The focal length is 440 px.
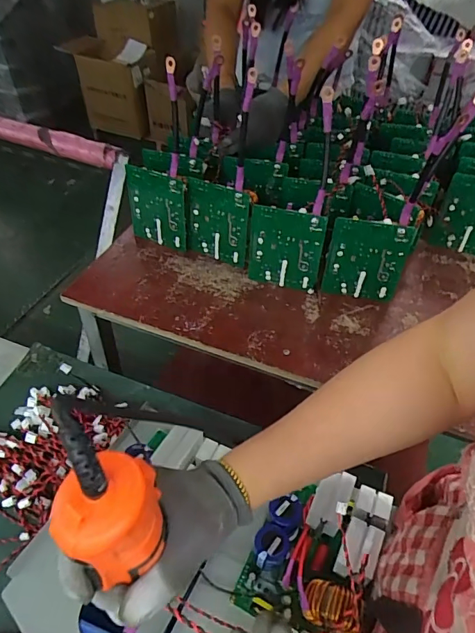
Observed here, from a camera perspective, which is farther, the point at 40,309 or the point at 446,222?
the point at 40,309

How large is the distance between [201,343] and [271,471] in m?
0.389

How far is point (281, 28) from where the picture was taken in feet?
3.097

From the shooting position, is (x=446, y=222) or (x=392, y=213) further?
(x=446, y=222)

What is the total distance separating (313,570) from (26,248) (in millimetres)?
2016

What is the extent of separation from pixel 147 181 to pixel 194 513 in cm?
61.7

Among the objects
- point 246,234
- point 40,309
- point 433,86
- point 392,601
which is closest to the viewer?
point 392,601

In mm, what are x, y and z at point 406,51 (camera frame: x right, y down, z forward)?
(654, -1028, 1701)

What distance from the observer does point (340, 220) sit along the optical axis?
67.9 cm

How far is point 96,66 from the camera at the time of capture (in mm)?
2031

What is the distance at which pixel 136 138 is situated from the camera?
2.371 m

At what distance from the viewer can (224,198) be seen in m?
0.736

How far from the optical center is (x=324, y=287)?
77.6 cm

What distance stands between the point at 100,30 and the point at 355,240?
2.133 metres

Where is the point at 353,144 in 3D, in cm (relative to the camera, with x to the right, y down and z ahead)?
(21.8, -32.6, 82.9)

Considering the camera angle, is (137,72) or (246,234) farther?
(137,72)

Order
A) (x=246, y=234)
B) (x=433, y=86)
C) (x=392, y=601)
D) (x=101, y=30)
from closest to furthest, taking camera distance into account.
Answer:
(x=392, y=601)
(x=246, y=234)
(x=433, y=86)
(x=101, y=30)

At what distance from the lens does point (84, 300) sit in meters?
0.737

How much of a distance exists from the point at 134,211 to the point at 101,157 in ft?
0.832

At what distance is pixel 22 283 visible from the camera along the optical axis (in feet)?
6.459

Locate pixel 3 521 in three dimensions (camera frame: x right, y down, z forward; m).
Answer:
(-0.299, 0.262, 0.561)

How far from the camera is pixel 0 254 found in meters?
1.970

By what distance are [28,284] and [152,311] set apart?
149.4 cm
